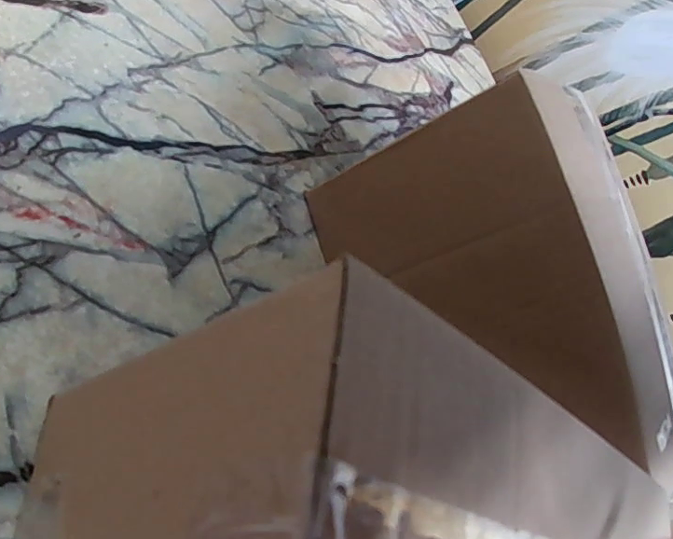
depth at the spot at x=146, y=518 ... 13 cm
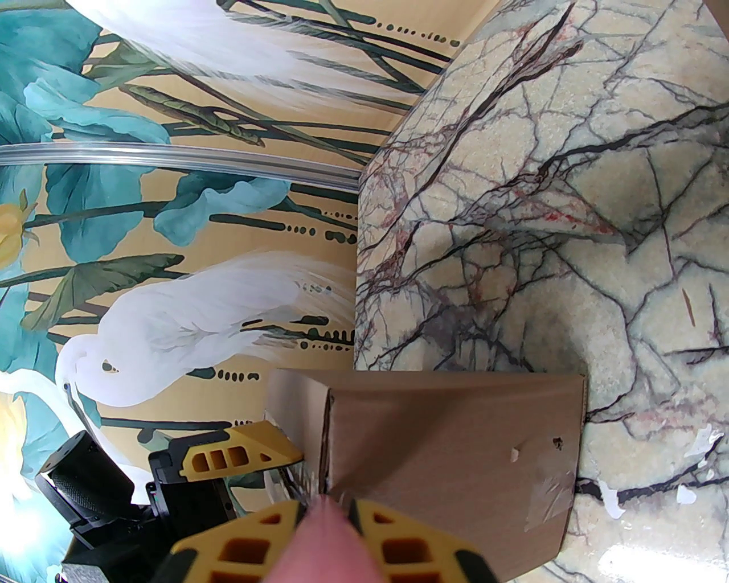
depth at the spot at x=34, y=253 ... 58 cm
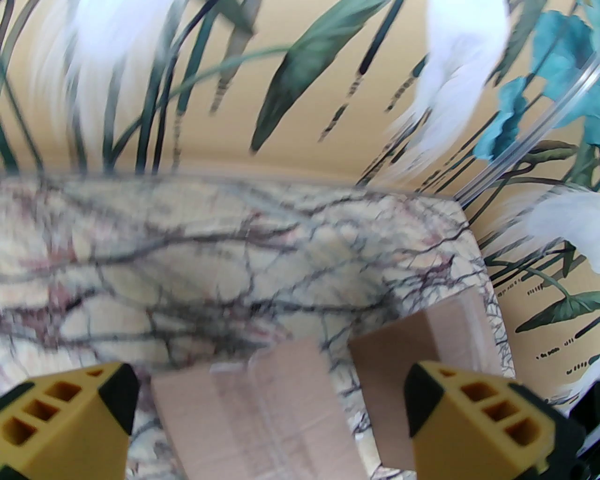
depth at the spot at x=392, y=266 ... 55 cm
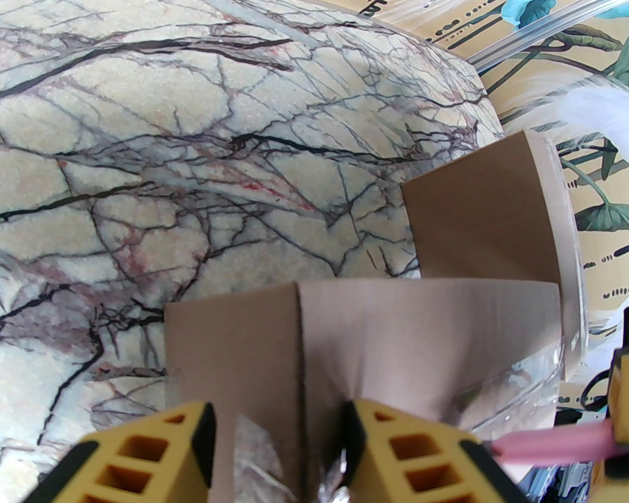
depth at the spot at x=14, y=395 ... 14 cm
